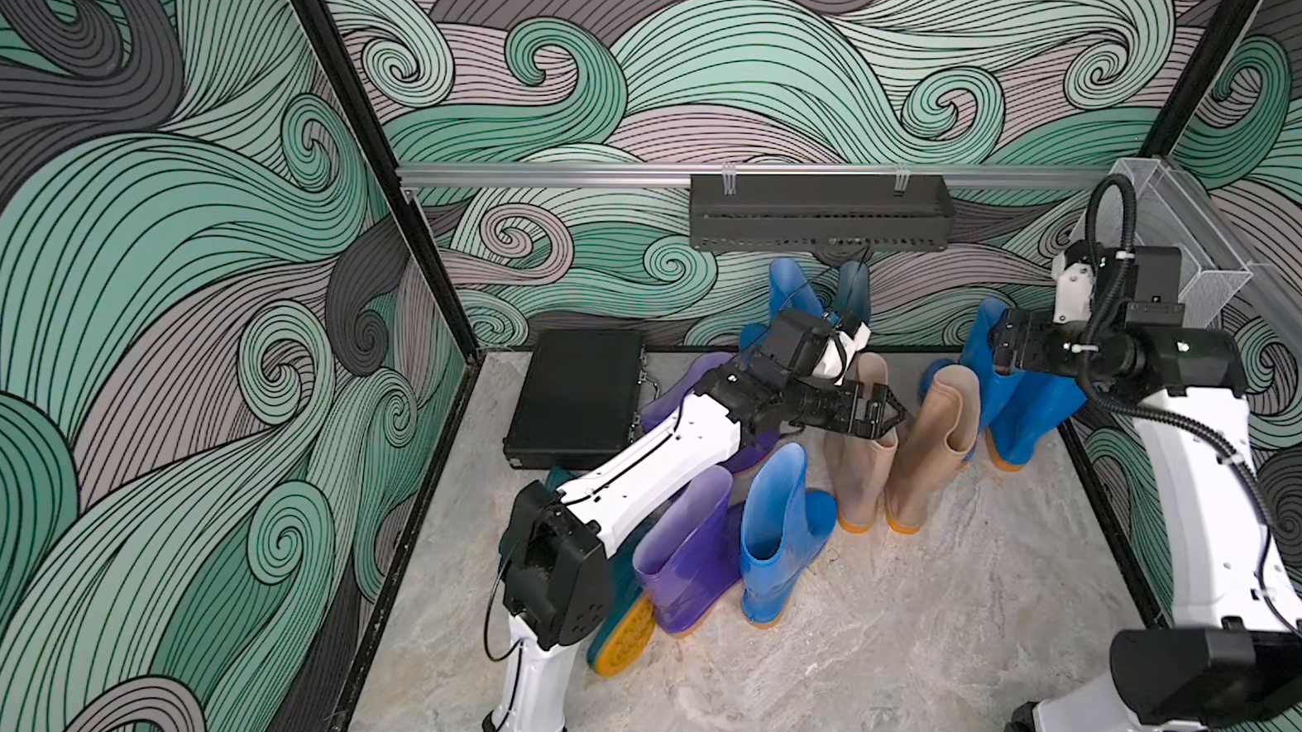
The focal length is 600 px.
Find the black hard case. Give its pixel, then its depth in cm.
(582, 390), 109.8 cm
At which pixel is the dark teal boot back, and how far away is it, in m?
(853, 300), 1.036 m
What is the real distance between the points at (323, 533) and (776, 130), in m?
0.886
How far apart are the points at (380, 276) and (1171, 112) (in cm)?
123.6
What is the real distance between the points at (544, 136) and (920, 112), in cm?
58.3
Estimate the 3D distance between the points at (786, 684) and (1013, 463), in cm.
54.7
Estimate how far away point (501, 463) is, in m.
1.034
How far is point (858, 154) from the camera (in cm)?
96.3
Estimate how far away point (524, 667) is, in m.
0.564
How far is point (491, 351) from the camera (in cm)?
125.1
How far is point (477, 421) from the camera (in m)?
1.120
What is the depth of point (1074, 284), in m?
0.658
